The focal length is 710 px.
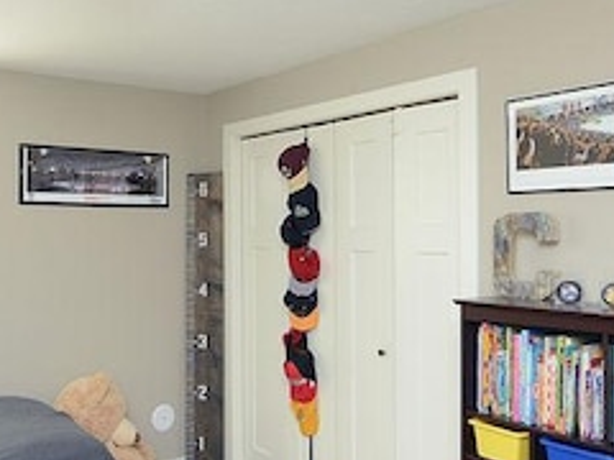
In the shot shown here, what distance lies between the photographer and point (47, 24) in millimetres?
2868

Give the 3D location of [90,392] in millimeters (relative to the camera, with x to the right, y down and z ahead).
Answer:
(-1157, 864, 3614)

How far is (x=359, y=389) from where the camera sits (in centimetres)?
366

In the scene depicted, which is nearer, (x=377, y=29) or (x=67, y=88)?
(x=377, y=29)

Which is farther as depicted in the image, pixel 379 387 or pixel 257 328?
pixel 257 328

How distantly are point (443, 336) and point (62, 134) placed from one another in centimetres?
227

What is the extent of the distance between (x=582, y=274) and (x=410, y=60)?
46.1 inches

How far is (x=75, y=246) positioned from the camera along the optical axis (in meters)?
3.92

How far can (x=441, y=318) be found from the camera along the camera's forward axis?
10.7 ft

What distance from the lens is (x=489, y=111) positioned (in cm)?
306

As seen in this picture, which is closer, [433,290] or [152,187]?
[433,290]

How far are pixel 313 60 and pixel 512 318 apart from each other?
5.77 feet

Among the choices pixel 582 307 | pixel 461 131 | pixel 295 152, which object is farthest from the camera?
pixel 295 152

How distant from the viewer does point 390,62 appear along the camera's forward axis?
3414mm

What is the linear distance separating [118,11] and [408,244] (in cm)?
164

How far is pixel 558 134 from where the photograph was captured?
2.86 meters

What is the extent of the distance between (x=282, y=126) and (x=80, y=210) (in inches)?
49.1

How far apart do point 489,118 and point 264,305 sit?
5.57 ft

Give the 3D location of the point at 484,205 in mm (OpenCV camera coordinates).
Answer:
(674, -98, 3083)

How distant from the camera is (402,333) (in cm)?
341

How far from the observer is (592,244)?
2.79 meters

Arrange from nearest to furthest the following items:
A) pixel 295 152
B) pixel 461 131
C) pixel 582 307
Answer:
1. pixel 582 307
2. pixel 461 131
3. pixel 295 152

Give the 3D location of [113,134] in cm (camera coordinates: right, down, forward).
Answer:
(-116, -57, 408)
